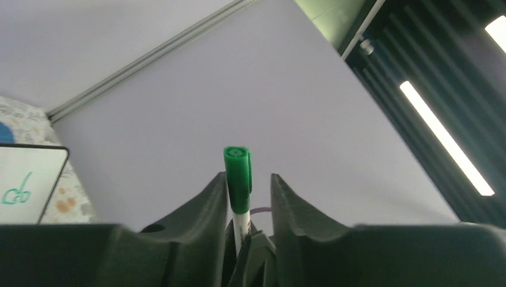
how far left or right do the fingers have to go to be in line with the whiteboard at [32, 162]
left 14.2 inches

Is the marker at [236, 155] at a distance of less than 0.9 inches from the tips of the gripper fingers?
no

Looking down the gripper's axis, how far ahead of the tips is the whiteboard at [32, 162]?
approximately 6.4 inches

